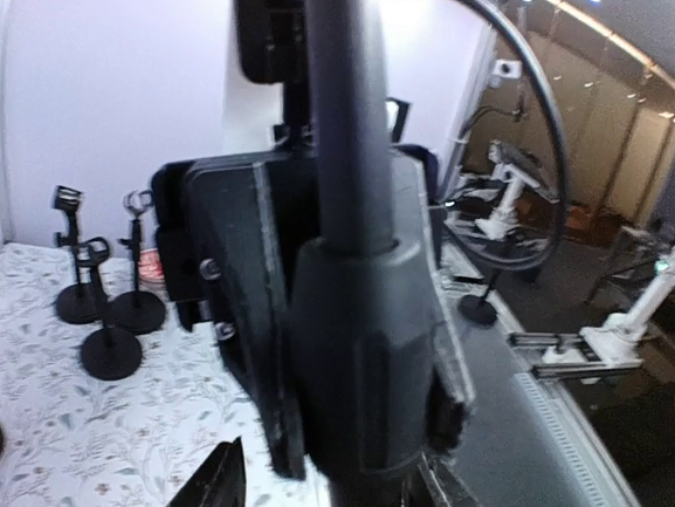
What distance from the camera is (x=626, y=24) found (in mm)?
2855

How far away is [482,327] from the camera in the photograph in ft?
2.990

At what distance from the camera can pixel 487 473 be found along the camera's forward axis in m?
0.534

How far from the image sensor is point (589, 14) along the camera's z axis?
9.736ft

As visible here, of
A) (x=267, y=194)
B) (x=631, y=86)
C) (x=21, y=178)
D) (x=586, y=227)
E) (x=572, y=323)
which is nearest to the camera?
(x=267, y=194)

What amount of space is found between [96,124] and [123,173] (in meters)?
0.125

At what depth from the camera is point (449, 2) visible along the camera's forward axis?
68.9 cm

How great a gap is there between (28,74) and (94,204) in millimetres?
340

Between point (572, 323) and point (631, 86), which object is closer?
point (572, 323)

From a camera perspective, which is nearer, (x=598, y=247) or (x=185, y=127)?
(x=185, y=127)

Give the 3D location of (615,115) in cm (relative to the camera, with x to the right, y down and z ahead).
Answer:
(296.2, -146.3, 336.6)

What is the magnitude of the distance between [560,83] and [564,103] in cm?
20.4

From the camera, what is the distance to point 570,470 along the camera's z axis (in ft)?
1.820

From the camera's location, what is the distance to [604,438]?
2.385ft

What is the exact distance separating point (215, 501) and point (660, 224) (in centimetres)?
412.7

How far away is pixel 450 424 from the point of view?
0.222 ft

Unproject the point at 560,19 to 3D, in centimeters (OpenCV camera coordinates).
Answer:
(218.8, -226.7, 301.3)

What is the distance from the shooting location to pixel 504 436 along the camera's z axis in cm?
61.1

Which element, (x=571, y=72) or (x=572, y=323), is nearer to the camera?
(x=572, y=323)

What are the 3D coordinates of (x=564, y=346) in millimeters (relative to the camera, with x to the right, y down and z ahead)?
(585, 235, 897)

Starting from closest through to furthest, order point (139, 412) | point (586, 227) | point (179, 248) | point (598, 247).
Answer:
point (179, 248)
point (139, 412)
point (586, 227)
point (598, 247)

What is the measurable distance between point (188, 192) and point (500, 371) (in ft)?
2.684

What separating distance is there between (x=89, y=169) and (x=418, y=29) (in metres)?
0.756
